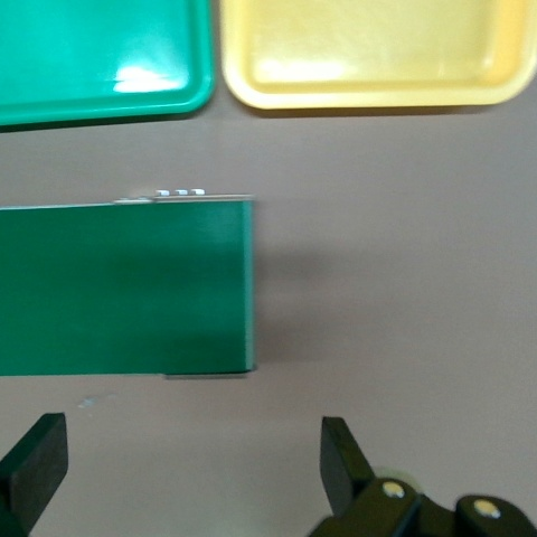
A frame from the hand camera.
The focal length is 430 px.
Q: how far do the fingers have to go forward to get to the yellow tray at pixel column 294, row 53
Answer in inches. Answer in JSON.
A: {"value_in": 9.8}
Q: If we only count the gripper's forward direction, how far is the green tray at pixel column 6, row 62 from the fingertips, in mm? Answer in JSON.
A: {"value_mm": 258}
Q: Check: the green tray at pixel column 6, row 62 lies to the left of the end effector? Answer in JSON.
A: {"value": true}
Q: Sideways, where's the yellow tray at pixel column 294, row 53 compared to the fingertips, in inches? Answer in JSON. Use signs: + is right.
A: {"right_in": 2.9}
